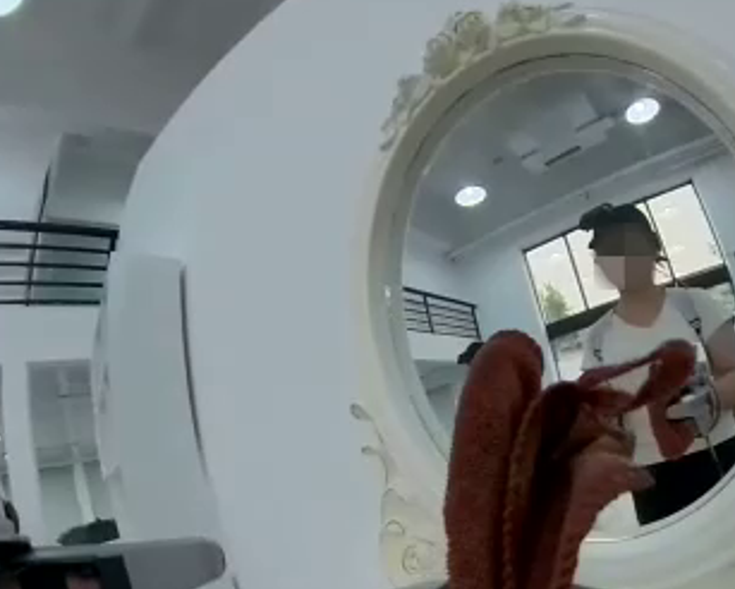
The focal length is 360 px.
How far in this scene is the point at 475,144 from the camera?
47.6 centimetres

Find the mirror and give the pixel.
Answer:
(575, 334)

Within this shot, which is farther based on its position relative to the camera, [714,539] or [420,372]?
[420,372]

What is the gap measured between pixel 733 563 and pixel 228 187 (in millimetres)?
1262

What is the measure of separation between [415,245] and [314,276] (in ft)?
0.631

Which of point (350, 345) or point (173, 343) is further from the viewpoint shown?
point (173, 343)

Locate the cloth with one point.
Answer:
(508,566)

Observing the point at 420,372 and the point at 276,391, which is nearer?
the point at 420,372

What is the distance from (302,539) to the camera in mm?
614

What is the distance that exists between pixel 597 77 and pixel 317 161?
1.587 ft

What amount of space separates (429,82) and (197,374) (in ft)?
3.363

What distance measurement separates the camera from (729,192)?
22.9cm

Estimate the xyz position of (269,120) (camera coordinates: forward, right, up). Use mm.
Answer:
(939, -253, 425)

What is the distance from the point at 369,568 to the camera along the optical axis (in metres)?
0.463

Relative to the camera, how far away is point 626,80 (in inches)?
12.76

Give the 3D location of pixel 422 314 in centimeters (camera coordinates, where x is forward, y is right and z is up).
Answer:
(49.6, 7.3, -2.6)

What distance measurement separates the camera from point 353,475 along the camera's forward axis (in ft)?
1.656

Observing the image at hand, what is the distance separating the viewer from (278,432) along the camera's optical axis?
694 mm

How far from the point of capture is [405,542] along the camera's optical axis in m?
0.404
